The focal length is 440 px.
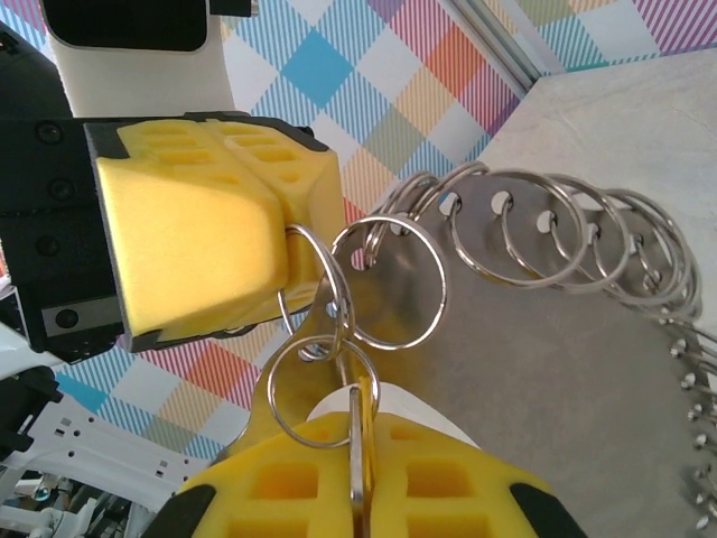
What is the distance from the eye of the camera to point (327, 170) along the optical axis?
94mm

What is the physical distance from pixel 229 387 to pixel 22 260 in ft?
2.450

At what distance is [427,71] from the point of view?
75.8 centimetres

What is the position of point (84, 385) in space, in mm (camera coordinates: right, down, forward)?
(-456, 194, 741)

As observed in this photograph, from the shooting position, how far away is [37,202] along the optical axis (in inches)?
4.61

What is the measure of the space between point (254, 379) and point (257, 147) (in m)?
0.781

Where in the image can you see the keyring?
(444, 295)

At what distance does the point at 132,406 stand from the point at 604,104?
0.877m

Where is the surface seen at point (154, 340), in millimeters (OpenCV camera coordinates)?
(-41, 14, 91)

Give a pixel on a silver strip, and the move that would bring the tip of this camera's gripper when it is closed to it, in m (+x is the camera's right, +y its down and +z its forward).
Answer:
(356, 443), offset (-0.001, -0.008, -0.025)

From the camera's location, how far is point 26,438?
0.392m

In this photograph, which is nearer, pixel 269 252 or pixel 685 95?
pixel 269 252

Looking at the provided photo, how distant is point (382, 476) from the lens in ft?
0.215

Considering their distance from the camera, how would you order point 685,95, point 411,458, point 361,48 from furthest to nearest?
point 361,48 > point 685,95 > point 411,458

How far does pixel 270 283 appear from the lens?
2.97 inches

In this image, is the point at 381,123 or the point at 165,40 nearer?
the point at 165,40

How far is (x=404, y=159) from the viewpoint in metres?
0.791

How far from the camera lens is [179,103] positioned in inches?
5.44
